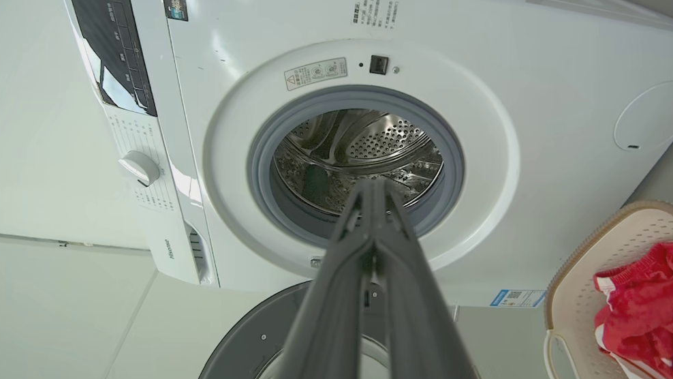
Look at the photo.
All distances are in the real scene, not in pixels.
pixel column 602, row 365–pixel column 278, row 254 distance ... 56.9 cm.
distance from camera to pixel column 65, row 150 ... 123.4 cm.
camera depth of pixel column 278, row 254 ... 67.4 cm.
